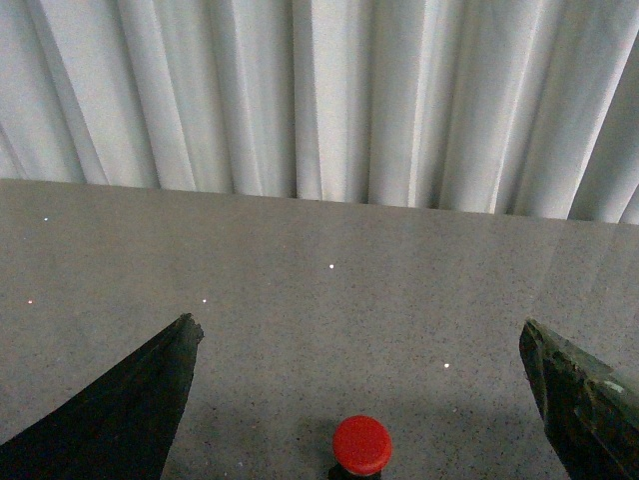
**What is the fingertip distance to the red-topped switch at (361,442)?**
Estimated at 159 mm.

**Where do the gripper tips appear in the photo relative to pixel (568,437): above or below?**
The gripper tips appear above pixel (568,437) in the photo.

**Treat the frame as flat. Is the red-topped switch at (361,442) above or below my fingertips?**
The red-topped switch at (361,442) appears below the fingertips in the frame.

